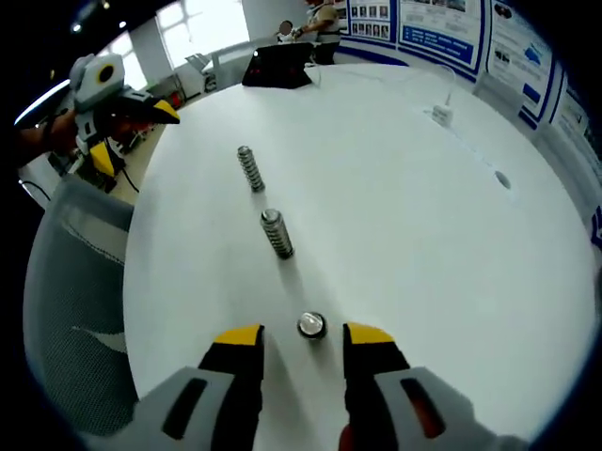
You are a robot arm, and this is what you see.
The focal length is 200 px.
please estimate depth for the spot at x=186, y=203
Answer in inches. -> Roughly 9 in
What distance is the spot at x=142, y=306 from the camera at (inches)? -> Roughly 6 in
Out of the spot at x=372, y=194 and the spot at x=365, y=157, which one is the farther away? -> The spot at x=365, y=157
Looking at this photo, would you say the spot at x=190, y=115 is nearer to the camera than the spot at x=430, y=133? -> No
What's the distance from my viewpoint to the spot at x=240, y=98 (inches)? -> Roughly 16 in
